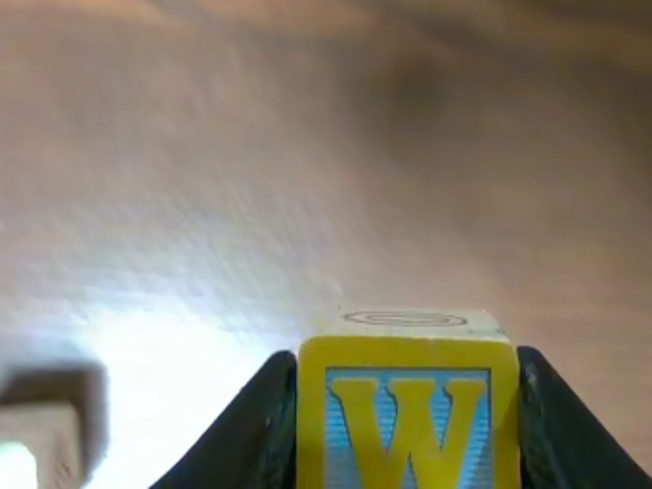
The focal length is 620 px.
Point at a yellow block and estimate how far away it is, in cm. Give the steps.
Location: (408, 455)
Edges: (299, 415), (515, 415)
Apparent span = 515 - 299 = 216 px
Actual span ~ 2.8 cm
Depth = focal length * actual span / apparent span = 620 * 2.8 / 216 = 8.0 cm
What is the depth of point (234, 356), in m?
0.197
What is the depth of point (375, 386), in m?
0.080
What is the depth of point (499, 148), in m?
0.207
